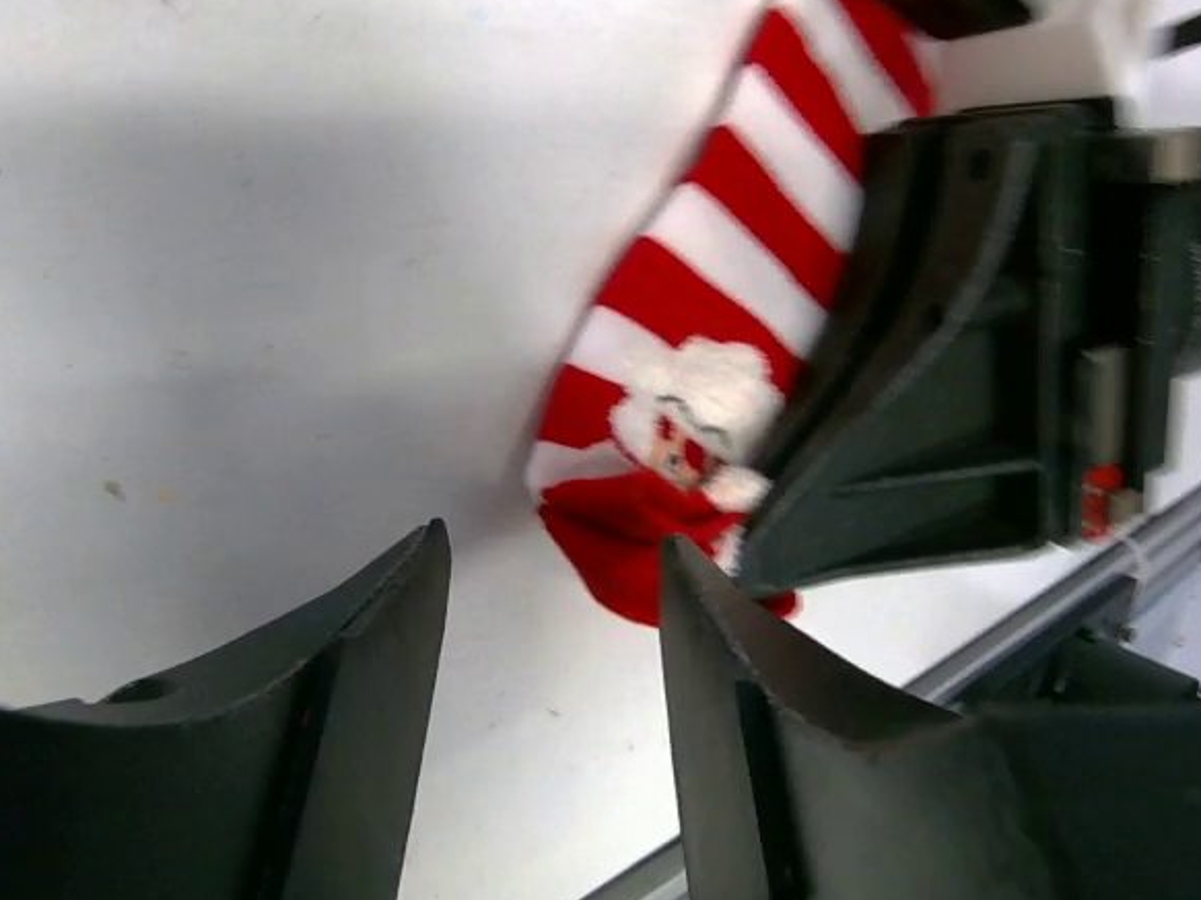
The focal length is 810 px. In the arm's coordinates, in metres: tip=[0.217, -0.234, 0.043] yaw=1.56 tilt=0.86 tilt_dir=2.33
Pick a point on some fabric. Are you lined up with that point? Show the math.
Fabric: at (691, 353)
Spot straight below the gripper: (452, 492)
Error right in the image ~ 0.060 m
Error up in the image ~ 0.026 m
Image right, in the arm's axes = (cos(yaw), sin(yaw)) = (cos(1.56), sin(1.56)) = (0.011, 1.000)
Image up, in the arm's axes = (-sin(yaw), cos(yaw)) = (-1.000, 0.011)
Move = error right * image right + error up * image up = 0.060 * (0.011, 1.000) + 0.026 * (-1.000, 0.011) = (-0.025, 0.060) m
New position = tip + move = (0.217, -0.234) + (-0.025, 0.060) = (0.192, -0.174) m
Length of the move = sqrt((-0.025)**2 + 0.060**2) = 0.065 m
Lined up (within 0.02 m)? 0.065 >= 0.02, so no
